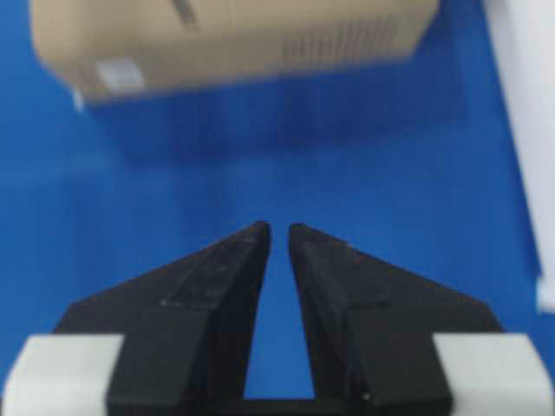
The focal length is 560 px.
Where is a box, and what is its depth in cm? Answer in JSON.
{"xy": [233, 35], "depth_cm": 29.0}
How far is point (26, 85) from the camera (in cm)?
34.7
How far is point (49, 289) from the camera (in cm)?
33.3
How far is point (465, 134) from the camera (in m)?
0.338
